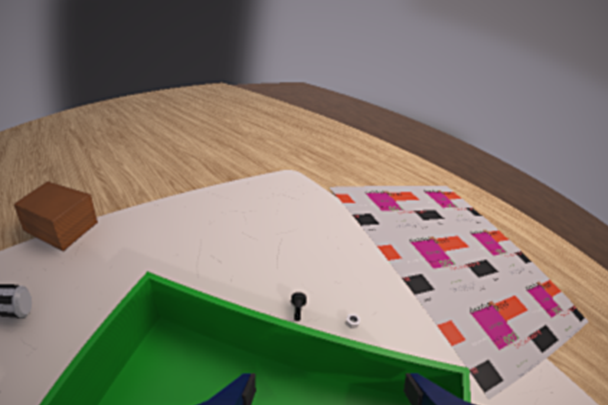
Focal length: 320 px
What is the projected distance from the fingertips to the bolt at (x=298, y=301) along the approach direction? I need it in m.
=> 0.068 m.
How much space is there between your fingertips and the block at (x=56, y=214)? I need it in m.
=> 0.263 m.
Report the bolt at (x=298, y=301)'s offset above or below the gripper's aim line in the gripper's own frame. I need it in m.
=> Up 0.030 m.
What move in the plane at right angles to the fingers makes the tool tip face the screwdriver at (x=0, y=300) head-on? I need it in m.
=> Left 0.235 m and up 0.035 m.
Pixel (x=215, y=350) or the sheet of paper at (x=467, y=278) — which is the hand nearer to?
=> Pixel (x=215, y=350).
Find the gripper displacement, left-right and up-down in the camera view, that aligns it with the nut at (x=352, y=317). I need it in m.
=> Right 0.019 m and up 0.018 m.
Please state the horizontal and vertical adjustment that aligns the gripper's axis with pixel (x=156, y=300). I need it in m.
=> Left 0.111 m and up 0.037 m.
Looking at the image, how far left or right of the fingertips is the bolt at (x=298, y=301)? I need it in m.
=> Left 0.020 m.
